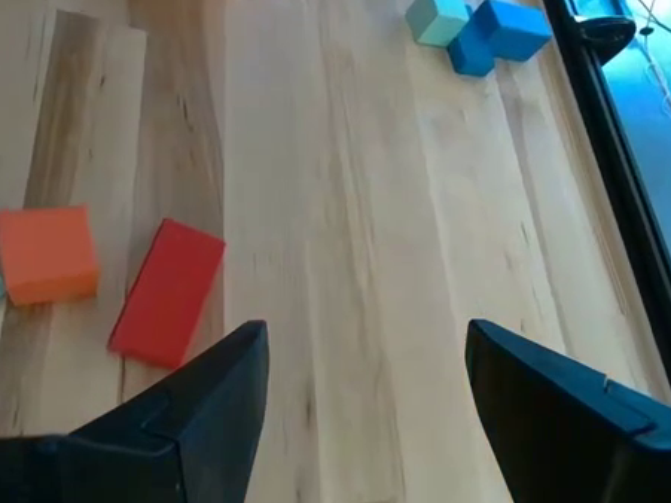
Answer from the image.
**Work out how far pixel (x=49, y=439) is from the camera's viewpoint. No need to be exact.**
4 cm

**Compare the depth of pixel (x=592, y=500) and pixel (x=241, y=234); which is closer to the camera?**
pixel (x=592, y=500)

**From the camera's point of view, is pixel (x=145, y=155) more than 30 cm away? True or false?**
false

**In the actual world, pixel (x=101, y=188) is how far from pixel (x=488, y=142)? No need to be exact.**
27 cm

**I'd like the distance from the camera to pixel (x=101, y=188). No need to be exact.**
22 cm

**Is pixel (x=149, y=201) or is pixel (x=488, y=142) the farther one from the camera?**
pixel (x=488, y=142)

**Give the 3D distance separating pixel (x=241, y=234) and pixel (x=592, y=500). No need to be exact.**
20 cm

